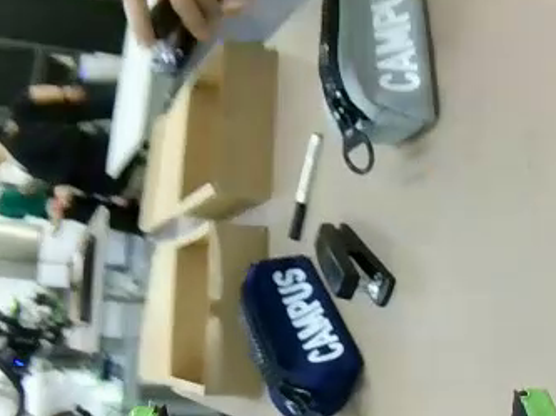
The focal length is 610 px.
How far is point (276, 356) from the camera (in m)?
0.614
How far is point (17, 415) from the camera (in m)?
1.118
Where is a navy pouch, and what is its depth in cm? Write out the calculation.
Location: (306, 353)
Endpoints: (260, 370), (346, 327)
Span in the image = √((346 − 260)² + (370 − 327)²) = 96 px
Actual span ≈ 10.1 cm
Distance = focal length × actual span ÷ span in the image = 610 × 10.1 ÷ 96 = 64.2 cm
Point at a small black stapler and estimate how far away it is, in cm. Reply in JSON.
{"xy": [346, 258], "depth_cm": 59.5}
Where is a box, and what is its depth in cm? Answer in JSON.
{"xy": [197, 154], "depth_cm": 102.3}
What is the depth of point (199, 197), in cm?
86.5
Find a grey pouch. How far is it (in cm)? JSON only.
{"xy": [376, 71], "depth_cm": 53.4}
